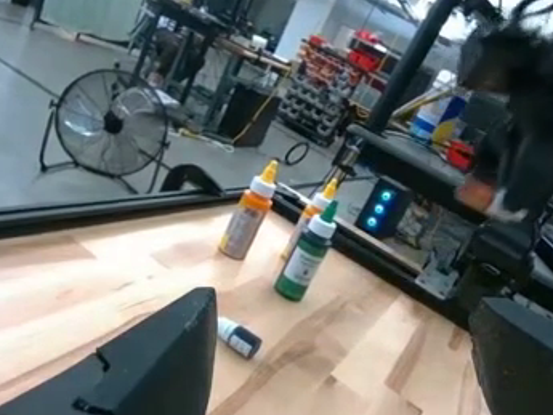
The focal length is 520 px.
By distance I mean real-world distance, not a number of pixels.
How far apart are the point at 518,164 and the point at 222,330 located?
0.27 meters

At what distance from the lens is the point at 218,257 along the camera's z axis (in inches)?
24.10

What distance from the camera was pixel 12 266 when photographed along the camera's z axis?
1.383ft

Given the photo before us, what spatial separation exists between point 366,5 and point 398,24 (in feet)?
1.09

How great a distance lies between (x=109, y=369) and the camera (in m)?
0.07

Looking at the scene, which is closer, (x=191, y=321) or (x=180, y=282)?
(x=191, y=321)

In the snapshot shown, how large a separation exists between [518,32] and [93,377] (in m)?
0.37

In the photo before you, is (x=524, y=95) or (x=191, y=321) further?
(x=524, y=95)

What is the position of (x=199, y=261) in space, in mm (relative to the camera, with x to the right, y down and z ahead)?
(-83, 60, 573)

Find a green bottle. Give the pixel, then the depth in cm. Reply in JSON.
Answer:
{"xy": [302, 257], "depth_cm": 57.1}

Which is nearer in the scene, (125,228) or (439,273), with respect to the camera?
(125,228)

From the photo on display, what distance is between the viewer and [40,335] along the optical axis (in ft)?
1.20

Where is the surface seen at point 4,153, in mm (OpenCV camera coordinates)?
(-1407, -280, 2761)

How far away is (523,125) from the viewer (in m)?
0.36

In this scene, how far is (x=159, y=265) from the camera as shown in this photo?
0.53 m

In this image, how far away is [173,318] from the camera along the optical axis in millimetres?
87

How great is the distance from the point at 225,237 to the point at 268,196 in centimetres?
7.5

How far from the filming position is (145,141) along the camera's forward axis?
2856 millimetres
